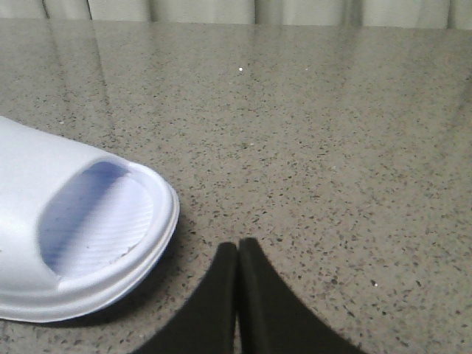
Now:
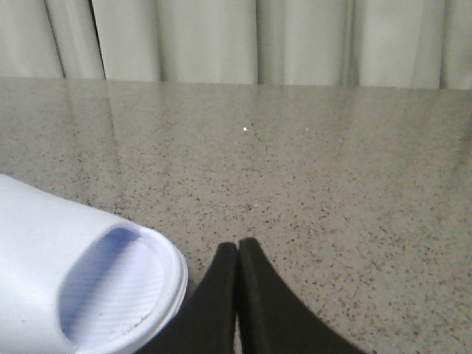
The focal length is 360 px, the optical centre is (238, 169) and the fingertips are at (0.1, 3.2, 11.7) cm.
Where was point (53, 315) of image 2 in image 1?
[33, 245]
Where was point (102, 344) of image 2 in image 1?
[88, 273]
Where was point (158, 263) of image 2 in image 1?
[147, 197]
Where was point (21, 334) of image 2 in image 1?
[0, 265]
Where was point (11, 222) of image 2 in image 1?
out of view
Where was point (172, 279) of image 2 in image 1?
[162, 212]
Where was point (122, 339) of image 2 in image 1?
[109, 268]
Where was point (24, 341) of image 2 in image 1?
[4, 271]
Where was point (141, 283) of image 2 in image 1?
[130, 217]
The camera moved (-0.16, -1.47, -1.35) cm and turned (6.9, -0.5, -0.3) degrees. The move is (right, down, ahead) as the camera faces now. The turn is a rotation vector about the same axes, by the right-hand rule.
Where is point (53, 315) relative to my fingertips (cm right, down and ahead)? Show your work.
In image 1: (33, 245)
Lens distortion: small
Corrected for the turn = (33, 245) rotated by (-6.9, 0.5, 0.3) degrees = (30, 290)
Parallax in y = 290 − 315 = -25 px
Pixels from centre = 290 − 169 = 121 px
Depth = (focal length × move down − pixels from centre × move ahead) / parallax = (360 × (-1.47) − 121 × (-1.35)) / (-25) = (-529.2 − (-163.35)) / (-25) = -365.85 / (-25) = 14.6 cm
Right of the camera ≈ -7.4 cm
Down from the camera ≈ 5.8 cm
From the fingertips = (right, down, depth) − fingertips = (-7.4, 5.8, 14.6) − (0.1, 3.2, 11.7) = (-7.5, 2.6, 2.9) cm
Between the fingers? no
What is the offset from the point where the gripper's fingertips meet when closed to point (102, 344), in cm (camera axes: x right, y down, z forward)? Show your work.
In image 1: (88, 273)
Lens distortion: small
Corrected for the turn = (88, 273) rotated by (-6.9, 0.5, 0.3) degrees = (85, 321)
Parallax in y = 321 − 344 = -23 px
Pixels from centre = 321 − 169 = 152 px
Depth = (focal length × move down − pixels from centre × move ahead) / parallax = (360 × (-1.47) − 152 × (-1.35)) / (-23) = (-529.2 − (-205.2)) / (-23) = -324 / (-23) = 14.1 cm
Right of the camera = (x − centre x) × depth / focal length = (102 − 238) × 14.1 / 360 = -5.3 cm
Down from the camera = (y − centre y) × depth / focal length = (344 − 169) × 14.1 / 360 = 6.9 cm
From the fingertips = (right, down, depth) − fingertips = (-5.3, 6.9, 14.1) − (0.1, 3.2, 11.7) = (-5.4, 3.7, 2.4) cm
Between the fingers? no
